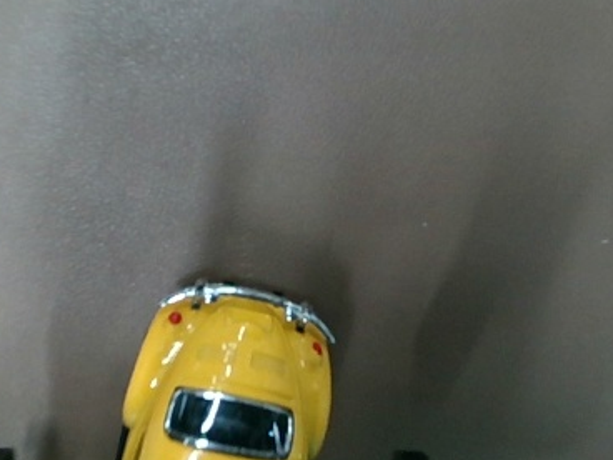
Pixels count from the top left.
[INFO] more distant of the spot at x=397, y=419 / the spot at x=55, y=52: the spot at x=397, y=419
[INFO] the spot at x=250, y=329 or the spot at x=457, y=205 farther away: the spot at x=457, y=205
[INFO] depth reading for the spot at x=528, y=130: 15.4cm
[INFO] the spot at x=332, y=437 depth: 16.2cm
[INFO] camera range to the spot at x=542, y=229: 15.8cm
